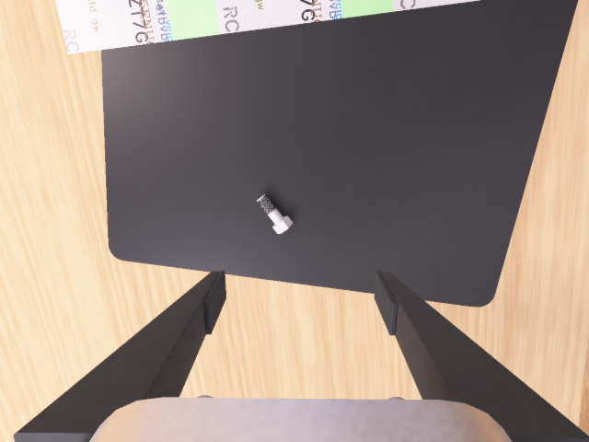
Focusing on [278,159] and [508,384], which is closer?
[508,384]

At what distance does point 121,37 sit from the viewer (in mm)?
242

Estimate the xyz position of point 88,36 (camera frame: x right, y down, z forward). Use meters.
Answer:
(-0.142, -0.127, 0.243)

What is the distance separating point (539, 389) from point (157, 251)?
0.328 m

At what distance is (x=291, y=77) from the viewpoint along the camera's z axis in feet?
0.787

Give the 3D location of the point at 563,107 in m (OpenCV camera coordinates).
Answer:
(0.177, -0.075, 0.232)

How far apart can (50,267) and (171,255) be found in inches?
4.19

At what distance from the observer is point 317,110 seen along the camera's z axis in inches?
9.61

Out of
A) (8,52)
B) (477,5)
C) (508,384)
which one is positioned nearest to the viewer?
(508,384)

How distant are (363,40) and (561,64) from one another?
0.416ft

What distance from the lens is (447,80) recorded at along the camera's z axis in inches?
9.16

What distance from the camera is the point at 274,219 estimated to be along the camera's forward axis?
0.256 meters

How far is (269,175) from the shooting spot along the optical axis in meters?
0.258

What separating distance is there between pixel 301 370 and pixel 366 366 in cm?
5.5

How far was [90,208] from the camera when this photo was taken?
0.908 feet

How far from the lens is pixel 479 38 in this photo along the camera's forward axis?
22.5 centimetres

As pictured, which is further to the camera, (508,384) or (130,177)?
(130,177)

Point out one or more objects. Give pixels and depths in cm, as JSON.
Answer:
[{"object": "bolt", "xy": [275, 215], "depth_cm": 25.6}]
